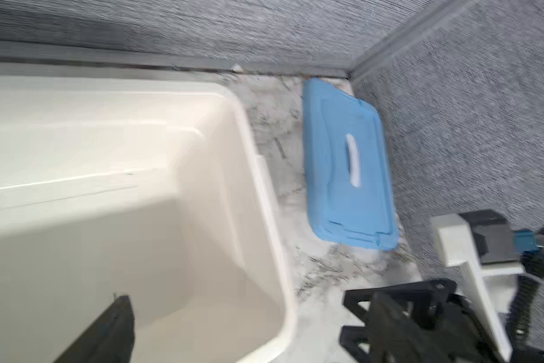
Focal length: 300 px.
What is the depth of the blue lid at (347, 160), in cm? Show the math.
Physical span ≈ 32.0 cm
Endpoints: (343, 92), (354, 245)
Span in the image = √((354 - 343)² + (245 - 92)²) = 153 px
Depth = focal length · physical span / span in the image = 300 · 32.0 / 153 = 62.7 cm
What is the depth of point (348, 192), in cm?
59.3
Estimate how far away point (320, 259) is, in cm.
51.9
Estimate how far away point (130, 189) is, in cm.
39.0
